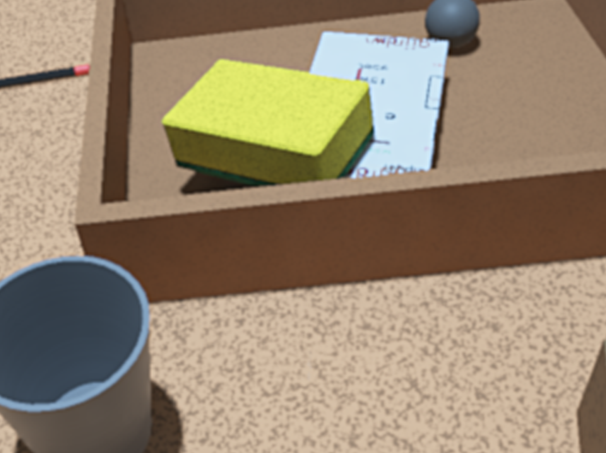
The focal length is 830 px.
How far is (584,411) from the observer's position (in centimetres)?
43.7

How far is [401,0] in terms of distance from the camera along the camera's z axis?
0.710m

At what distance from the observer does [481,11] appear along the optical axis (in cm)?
71.7

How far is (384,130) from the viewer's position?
557mm

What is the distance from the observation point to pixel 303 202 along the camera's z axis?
46.4cm

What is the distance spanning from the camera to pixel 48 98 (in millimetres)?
656

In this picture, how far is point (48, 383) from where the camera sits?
44.7 cm

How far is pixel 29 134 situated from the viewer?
625 millimetres

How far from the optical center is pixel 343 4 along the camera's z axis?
2.309 ft
